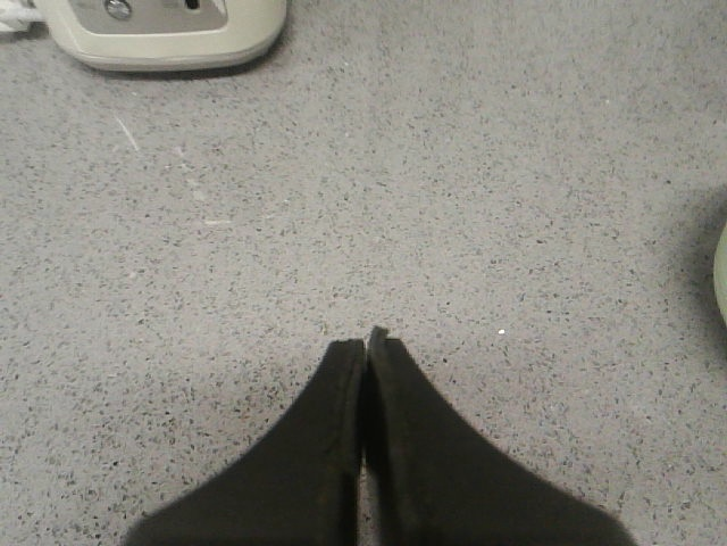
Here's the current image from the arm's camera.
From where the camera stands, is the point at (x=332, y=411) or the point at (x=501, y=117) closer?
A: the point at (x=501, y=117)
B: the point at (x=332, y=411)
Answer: B
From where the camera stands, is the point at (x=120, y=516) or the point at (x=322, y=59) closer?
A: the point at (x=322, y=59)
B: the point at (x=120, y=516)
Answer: B
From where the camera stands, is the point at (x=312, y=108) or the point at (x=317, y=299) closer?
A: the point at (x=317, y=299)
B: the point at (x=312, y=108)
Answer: A
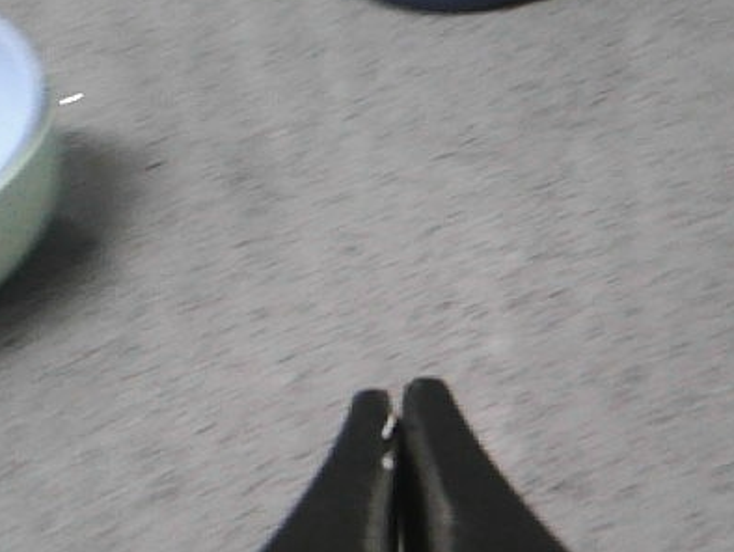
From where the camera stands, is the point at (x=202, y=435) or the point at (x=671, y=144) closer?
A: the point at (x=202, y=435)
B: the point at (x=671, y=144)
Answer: A
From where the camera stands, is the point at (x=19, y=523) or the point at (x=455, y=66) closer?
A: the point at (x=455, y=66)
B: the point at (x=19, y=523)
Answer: B
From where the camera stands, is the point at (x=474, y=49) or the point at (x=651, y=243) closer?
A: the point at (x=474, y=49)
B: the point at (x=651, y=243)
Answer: B
